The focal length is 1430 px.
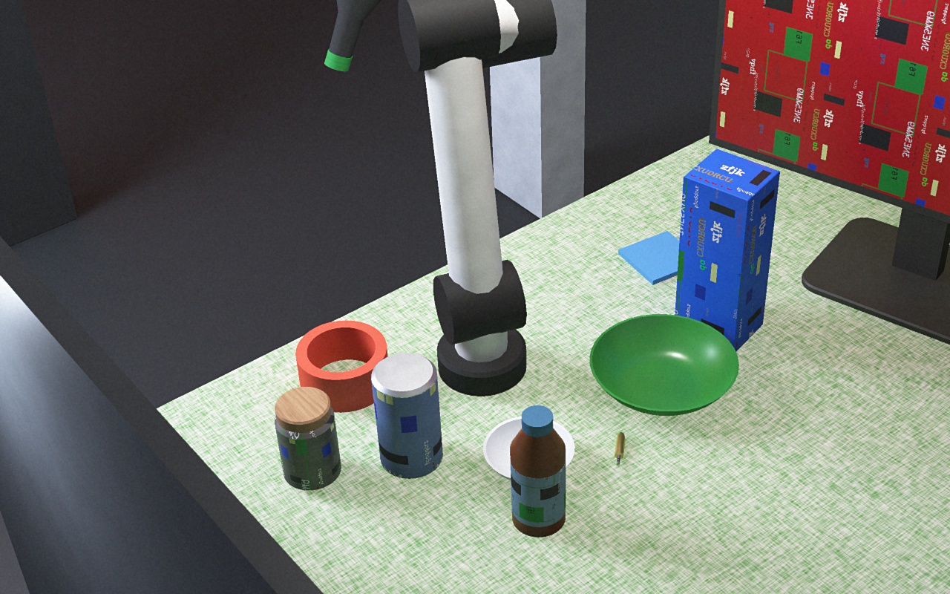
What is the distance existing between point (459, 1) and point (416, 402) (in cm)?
39.3

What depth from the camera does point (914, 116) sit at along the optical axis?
1.574 meters

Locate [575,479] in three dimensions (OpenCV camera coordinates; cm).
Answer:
(10.4, 18.8, 146.7)

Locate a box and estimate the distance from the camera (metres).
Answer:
(726,244), 1.527 metres

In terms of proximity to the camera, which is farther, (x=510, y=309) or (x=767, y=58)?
(x=767, y=58)

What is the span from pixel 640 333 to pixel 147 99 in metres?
2.196

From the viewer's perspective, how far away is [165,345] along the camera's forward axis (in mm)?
2755

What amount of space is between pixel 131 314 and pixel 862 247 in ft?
5.230

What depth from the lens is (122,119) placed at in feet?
11.244

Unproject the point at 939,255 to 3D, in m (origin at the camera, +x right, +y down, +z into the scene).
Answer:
(0.542, -0.048, 1.662)

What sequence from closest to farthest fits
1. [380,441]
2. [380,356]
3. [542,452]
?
[542,452] → [380,441] → [380,356]

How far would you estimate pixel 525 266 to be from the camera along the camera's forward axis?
1753 mm

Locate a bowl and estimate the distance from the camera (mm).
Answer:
(663,364), 1596 mm

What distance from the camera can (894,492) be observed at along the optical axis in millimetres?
1435

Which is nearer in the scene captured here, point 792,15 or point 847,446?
point 847,446

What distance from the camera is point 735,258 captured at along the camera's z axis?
153.0 centimetres

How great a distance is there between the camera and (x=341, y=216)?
3074 mm

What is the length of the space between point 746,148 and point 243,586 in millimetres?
1074

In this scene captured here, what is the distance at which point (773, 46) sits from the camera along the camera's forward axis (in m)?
1.638
